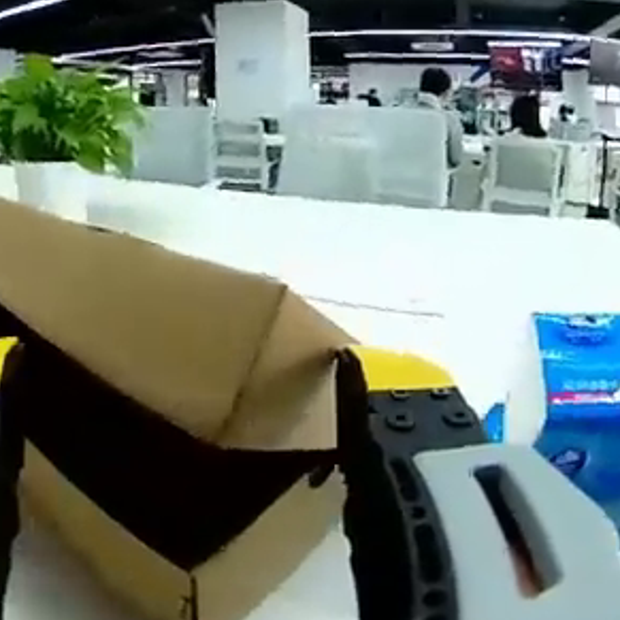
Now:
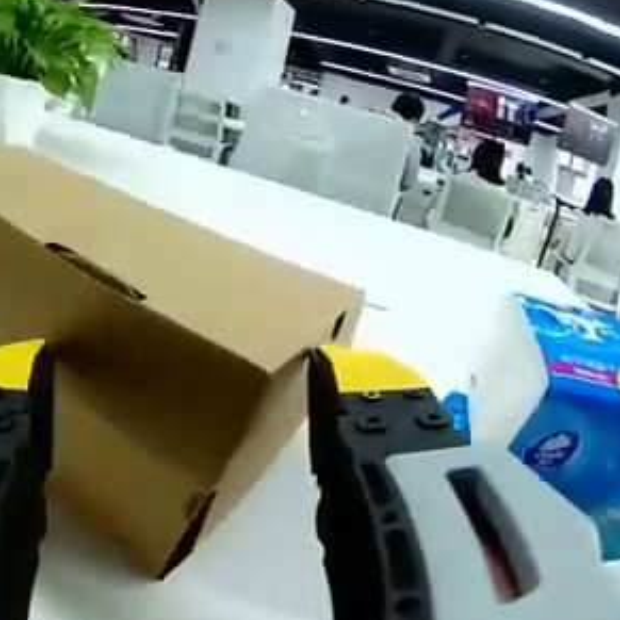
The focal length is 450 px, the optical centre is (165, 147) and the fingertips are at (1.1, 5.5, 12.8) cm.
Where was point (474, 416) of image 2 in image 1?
[507, 423]
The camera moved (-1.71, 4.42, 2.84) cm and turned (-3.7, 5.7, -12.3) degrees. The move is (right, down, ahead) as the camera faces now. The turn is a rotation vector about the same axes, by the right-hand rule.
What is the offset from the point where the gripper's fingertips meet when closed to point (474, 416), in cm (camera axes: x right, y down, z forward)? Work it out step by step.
Match in image 1: (507, 423)
Lens distortion: significant, but it mostly cancels in the depth
Without the rotation = (507, 423) rotated by (3.7, -5.7, 12.3) degrees = (375, 425)
Parallax in x = 375 - 474 = -99 px
Pixels from centre = 375 - 165 = 210 px
Depth = (focal length × move right - pixels from centre × move ahead) / parallax = (450 × (-1.71) - 210 × 2.84) / (-99) = (-769.5 - 596.4) / (-99) = -1365.9 / (-99) = 13.8 cm
Right of the camera ≈ 13.8 cm
Down from the camera ≈ 12.0 cm
From the fingertips = (right, down, depth) - fingertips = (13.8, 12.0, 13.8) - (1.1, 5.5, 12.8) = (12.7, 6.5, 1.0) cm
Between the fingers? no
